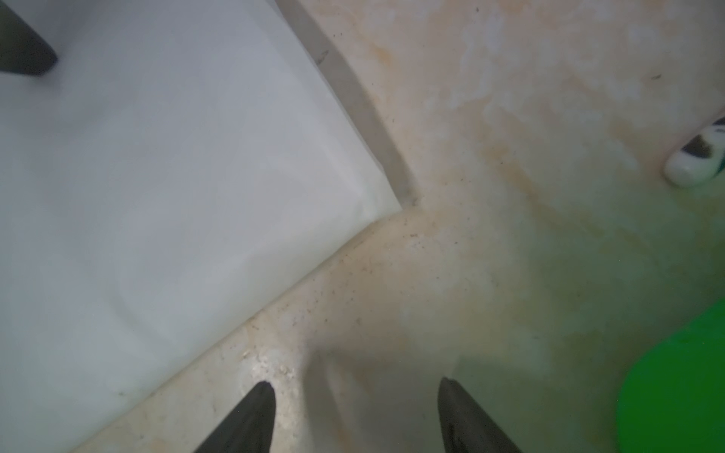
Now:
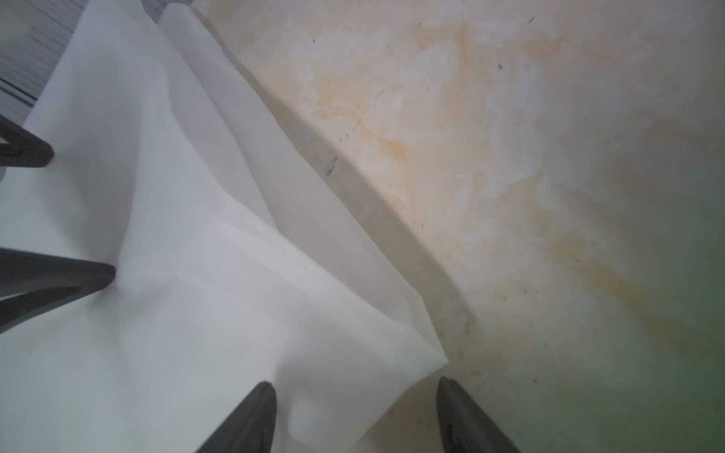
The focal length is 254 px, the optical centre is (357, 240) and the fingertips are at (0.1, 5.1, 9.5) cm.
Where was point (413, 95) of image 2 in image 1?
[405, 14]
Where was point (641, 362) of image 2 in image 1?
[527, 234]
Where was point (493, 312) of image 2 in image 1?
[436, 192]
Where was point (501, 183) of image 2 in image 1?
[460, 98]
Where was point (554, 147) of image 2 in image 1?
[503, 80]
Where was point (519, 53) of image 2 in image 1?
[493, 3]
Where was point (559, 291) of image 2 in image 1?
[485, 183]
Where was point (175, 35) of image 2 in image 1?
out of view
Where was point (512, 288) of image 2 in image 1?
[453, 177]
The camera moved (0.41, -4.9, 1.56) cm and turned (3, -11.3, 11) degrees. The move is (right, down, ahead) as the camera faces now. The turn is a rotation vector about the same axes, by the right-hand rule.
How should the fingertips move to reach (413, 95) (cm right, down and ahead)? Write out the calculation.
In image 1: (405, 14)
Lens distortion: small
Corrected for the turn = (405, 14) rotated by (-3, 11.3, -11) degrees = (412, 19)
Disparity in y = 19 - 95 = -76 px
Pixels from centre = 19 - 240 = -221 px
Depth = (focal length · move down - pixels from centre · move ahead) / disparity = (254 · (-4.9) - (-221) · 1.56) / (-76) = (-1244.6 - (-344.76)) / (-76) = -899.84 / (-76) = 11.8 cm
Right of the camera ≈ 2.6 cm
Down from the camera ≈ -6.3 cm
Offset = (right, down, depth) - fingertips = (2.6, -6.3, 11.8) - (0.1, 5.1, 9.5) = (2.5, -11.4, 2.3) cm
Between the fingers? no
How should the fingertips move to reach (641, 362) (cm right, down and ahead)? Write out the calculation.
In image 1: (527, 234)
Lens distortion: small
Corrected for the turn = (527, 234) rotated by (-3, 11.3, -11) degrees = (607, 204)
Disparity in y = 204 - 362 = -158 px
Pixels from centre = 204 - 240 = -36 px
Depth = (focal length · move down - pixels from centre · move ahead) / disparity = (254 · (-4.9) - (-36) · 1.56) / (-158) = (-1244.6 - (-56.16)) / (-158) = -1188.44 / (-158) = 7.5 cm
Right of the camera ≈ 8.4 cm
Down from the camera ≈ 3.4 cm
Offset = (right, down, depth) - fingertips = (8.4, 3.4, 7.5) - (0.1, 5.1, 9.5) = (8.3, -1.7, -2.0) cm
Between the fingers? no
